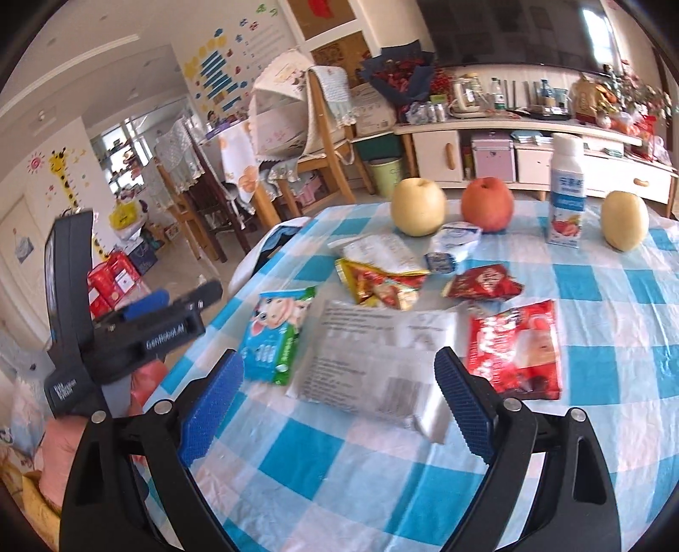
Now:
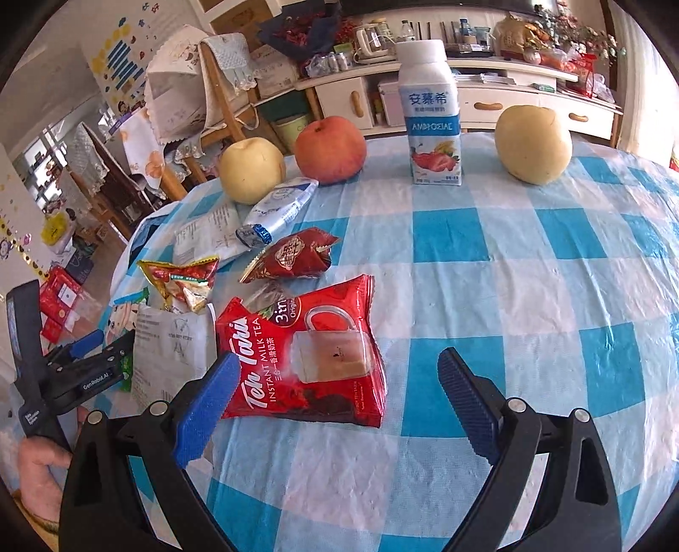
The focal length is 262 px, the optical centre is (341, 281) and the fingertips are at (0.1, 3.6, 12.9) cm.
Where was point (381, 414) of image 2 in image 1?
[560, 390]
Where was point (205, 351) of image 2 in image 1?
[453, 341]
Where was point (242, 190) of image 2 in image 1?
[416, 222]
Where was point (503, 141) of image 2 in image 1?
[607, 218]
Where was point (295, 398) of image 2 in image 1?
[513, 379]
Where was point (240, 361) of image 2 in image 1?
[484, 350]
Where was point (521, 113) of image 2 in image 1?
[621, 197]
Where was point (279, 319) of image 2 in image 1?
[514, 320]
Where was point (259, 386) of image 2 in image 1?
[489, 370]
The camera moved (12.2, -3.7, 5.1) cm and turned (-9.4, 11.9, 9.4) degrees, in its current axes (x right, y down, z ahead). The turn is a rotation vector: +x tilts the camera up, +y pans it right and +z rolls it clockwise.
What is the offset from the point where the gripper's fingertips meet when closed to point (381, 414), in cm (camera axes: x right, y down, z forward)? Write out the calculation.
In image 1: (560, 390)
Lens distortion: too large to triangulate
Depth ≈ 11.9 cm
Right of the camera ≈ 2.0 cm
Down from the camera ≈ 6.7 cm
Offset = (right, down, depth) - fingertips = (2.0, 6.7, 11.9) - (0.1, 3.6, 12.9) = (1.9, 3.1, -1.0) cm
Would closing now pinch that exact spot? no
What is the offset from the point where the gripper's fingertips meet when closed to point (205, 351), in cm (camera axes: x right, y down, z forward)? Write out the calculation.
In image 1: (453, 341)
Lens distortion: too large to triangulate
Depth ≈ 12.8 cm
Right of the camera ≈ -7.6 cm
Down from the camera ≈ 3.9 cm
Offset = (right, down, depth) - fingertips = (-7.6, 3.9, 12.8) - (0.1, 3.6, 12.9) = (-7.7, 0.3, -0.1) cm
Would closing now pinch that exact spot? no
